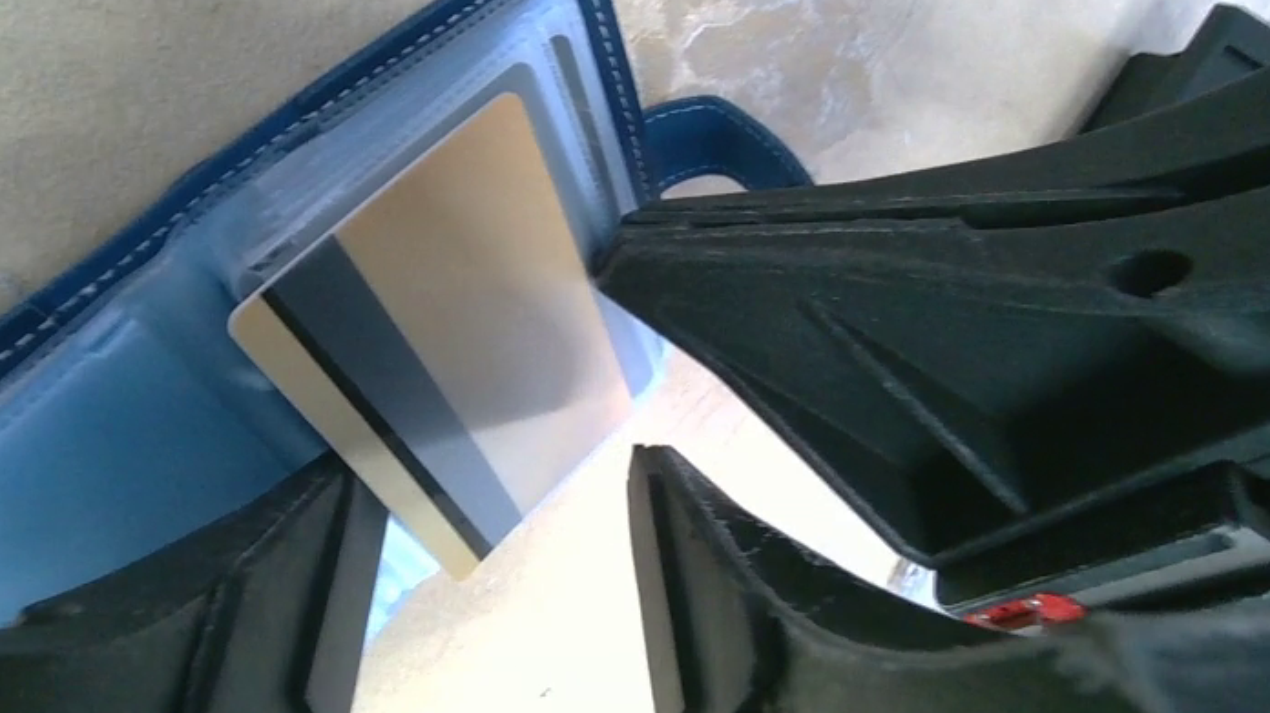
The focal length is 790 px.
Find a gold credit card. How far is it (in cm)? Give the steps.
Position in the image: (426, 334)
Endpoints: (338, 451), (578, 252)
Apparent size = √((578 - 338)² + (451 - 252)²) = 312 px
Actual size ≈ 5.4 cm
Depth = focal length × actual size / apparent size = 790 × 5.4 / 312 = 13.7 cm
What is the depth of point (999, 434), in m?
0.130
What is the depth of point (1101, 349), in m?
0.115
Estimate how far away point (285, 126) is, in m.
0.115
